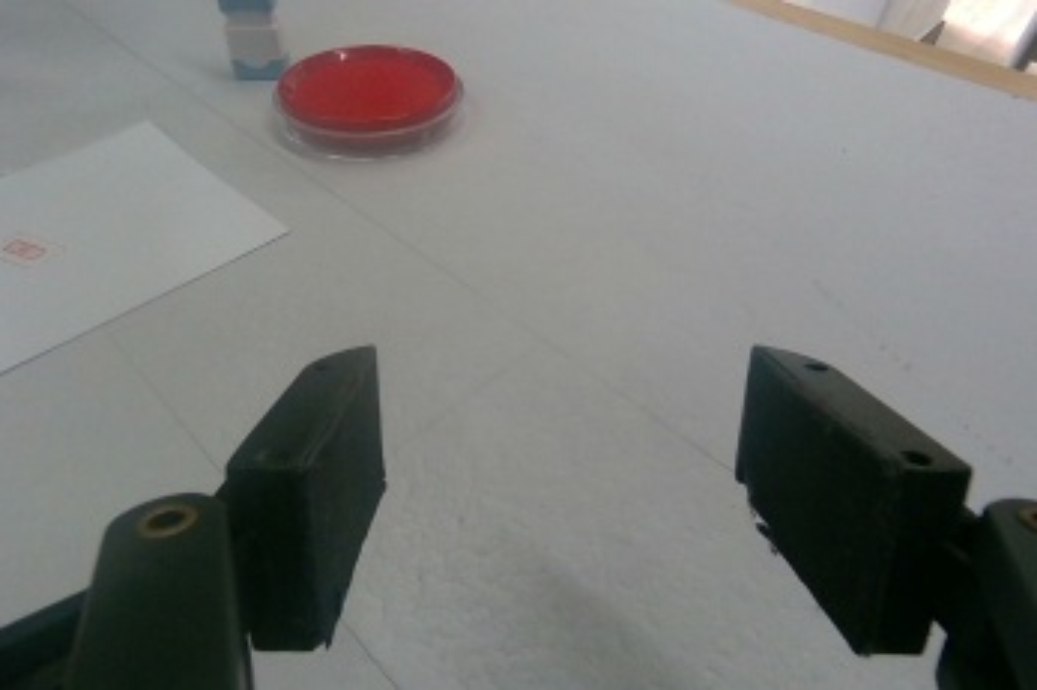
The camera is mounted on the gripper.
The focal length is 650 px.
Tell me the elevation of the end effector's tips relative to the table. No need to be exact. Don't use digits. Fifty-two millimetres
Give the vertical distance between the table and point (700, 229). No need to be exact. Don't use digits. Zero millimetres
